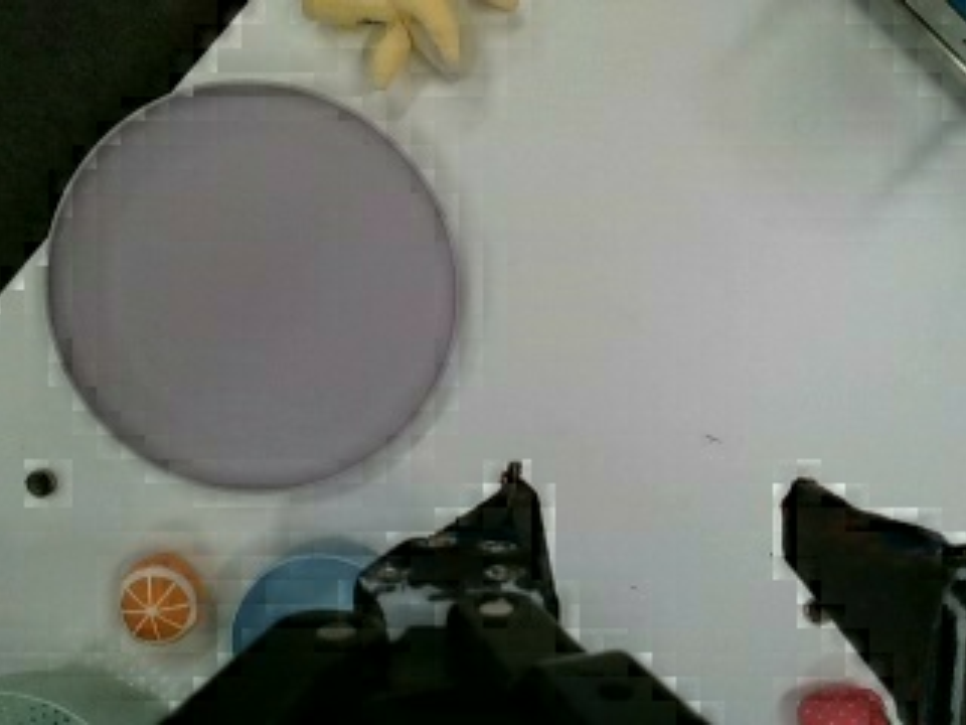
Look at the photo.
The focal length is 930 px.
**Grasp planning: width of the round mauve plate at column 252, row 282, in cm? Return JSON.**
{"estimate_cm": 22}

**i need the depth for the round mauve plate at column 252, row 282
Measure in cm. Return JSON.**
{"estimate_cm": 52}

